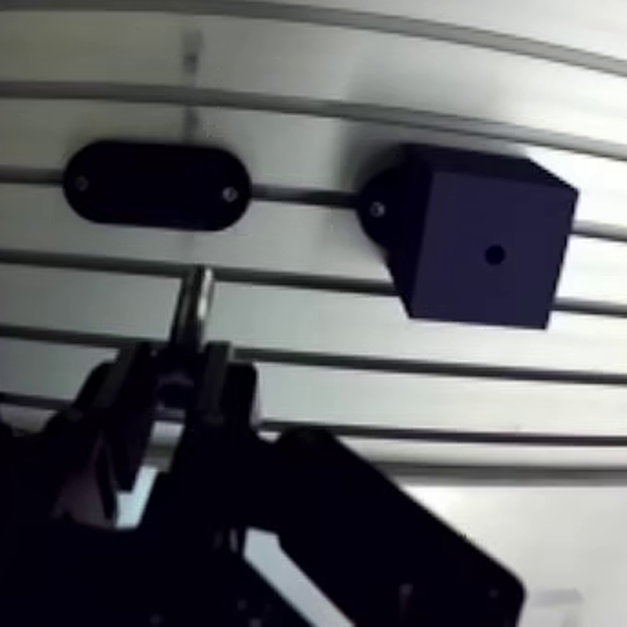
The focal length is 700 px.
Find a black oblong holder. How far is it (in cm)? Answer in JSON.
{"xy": [138, 183], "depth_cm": 36.1}
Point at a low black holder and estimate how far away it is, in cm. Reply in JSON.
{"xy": [467, 212], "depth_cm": 31.8}
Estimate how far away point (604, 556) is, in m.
0.49
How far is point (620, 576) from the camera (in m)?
0.50
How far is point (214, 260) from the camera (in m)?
0.40
